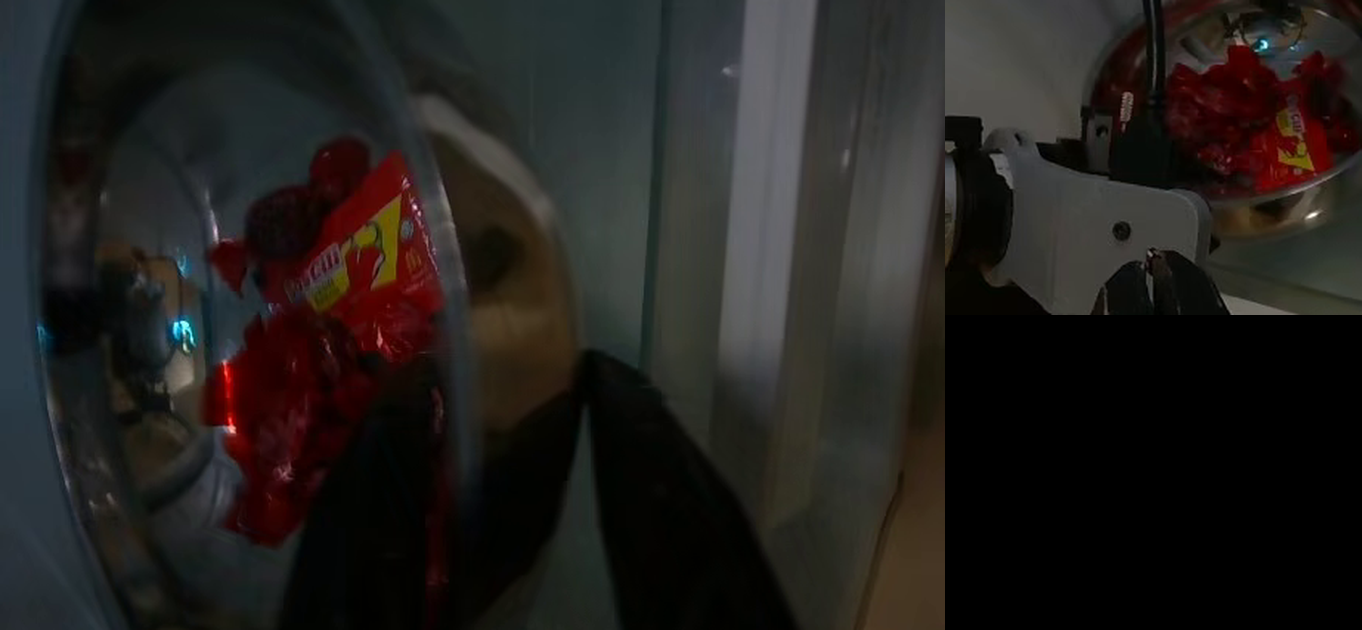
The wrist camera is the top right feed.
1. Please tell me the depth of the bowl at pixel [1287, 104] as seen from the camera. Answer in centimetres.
34.1 cm.
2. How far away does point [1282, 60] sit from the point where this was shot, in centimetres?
36.3 cm.
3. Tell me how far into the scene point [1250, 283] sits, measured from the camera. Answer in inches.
13.7 in.
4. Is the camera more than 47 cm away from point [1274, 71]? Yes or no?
No.
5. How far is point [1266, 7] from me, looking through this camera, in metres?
0.378 m.
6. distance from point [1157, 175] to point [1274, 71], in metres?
0.150 m.
